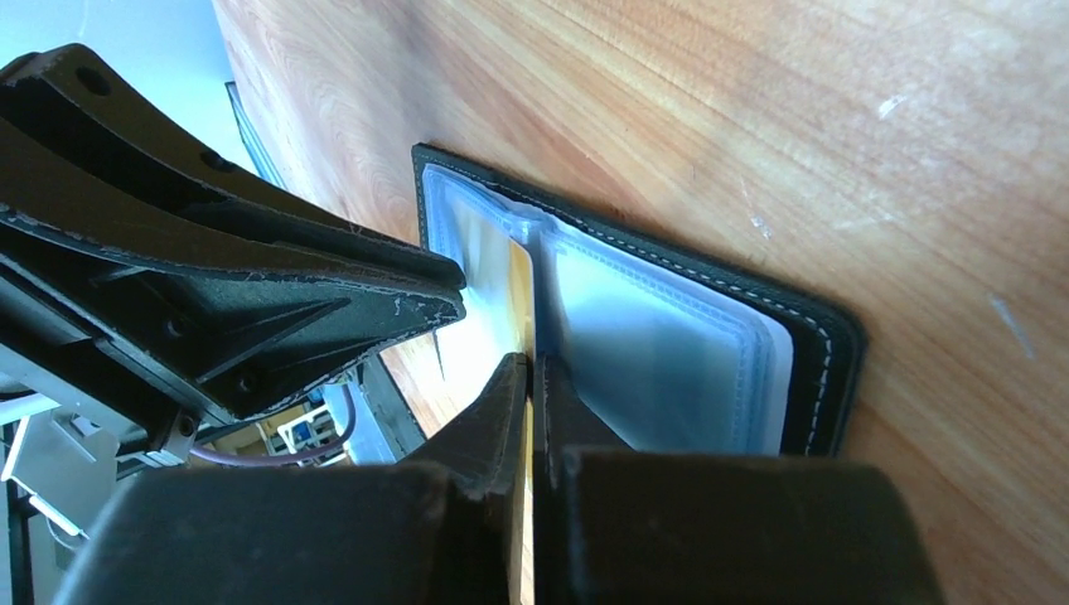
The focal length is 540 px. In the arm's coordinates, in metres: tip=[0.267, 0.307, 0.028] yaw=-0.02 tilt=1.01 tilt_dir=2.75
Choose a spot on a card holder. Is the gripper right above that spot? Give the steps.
Card holder: at (710, 356)
Where the gripper would land: (556, 344)
Error right in the picture ≈ 0.053 m
Error up in the picture ≈ 0.033 m, after correcting for the viewing angle (in raw pixels, the point is below the landing spot)
Picture right, in the arm's axes = (cos(yaw), sin(yaw)) = (cos(-0.02), sin(-0.02)) = (1.000, -0.020)
Picture up, in the arm's axes = (-sin(yaw), cos(yaw)) = (0.020, 1.000)
Move = error right · picture right + error up · picture up = 0.053 · (1.000, -0.020) + 0.033 · (0.020, 1.000) = (0.054, 0.032) m
New position = tip + move = (0.267, 0.307) + (0.054, 0.032) = (0.321, 0.339) m
Distance to move = √(0.054² + 0.032²) = 0.063 m
Lined up (within 0.02 m)? 0.063 ≥ 0.02, so no
